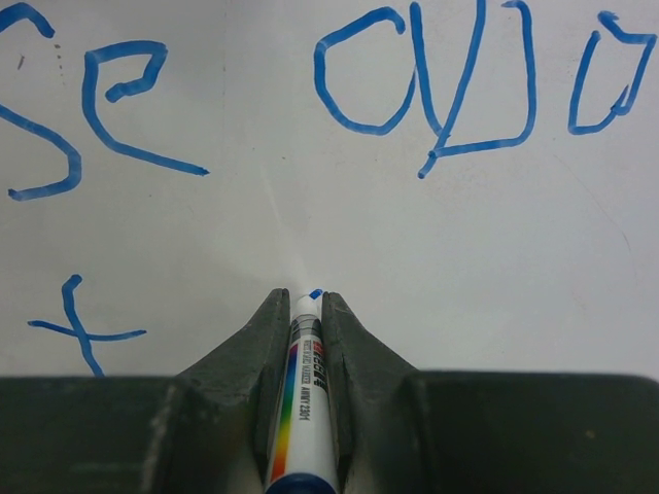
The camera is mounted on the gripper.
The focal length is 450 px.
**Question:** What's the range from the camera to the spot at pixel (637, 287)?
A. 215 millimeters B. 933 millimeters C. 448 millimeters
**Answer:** A

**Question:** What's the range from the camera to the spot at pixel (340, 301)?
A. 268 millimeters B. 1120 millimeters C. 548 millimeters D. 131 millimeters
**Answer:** D

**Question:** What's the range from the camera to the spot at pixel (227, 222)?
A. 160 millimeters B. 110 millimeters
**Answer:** A

